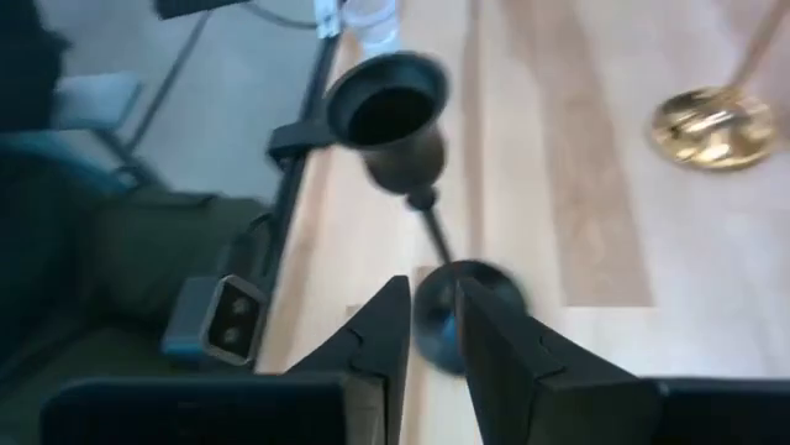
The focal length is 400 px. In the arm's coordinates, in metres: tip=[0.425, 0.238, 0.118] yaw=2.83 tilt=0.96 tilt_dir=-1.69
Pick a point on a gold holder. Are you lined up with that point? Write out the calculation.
Gold holder: at (711, 129)
Spot straight below the gripper: (480, 388)
Gap right in the image ≈ 0.158 m
Gap up in the image ≈ 0.140 m
Image right, in the arm's axes = (cos(yaw), sin(yaw)) = (cos(2.83), sin(2.83)) = (-0.952, 0.307)
Image up, in the arm's axes = (-sin(yaw), cos(yaw)) = (-0.307, -0.952)
Move = gap right × image right + gap up × image up = 0.158 × (-0.952, 0.307) + 0.140 × (-0.307, -0.952) = (-0.193, -0.085) m
New position = tip + move = (0.425, 0.238) + (-0.193, -0.085) = (0.232, 0.153) m
Distance to move = √((-0.193)² + (-0.085)²) = 0.211 m
Lined up (within 0.02 m)? 0.211 ≥ 0.02, so no
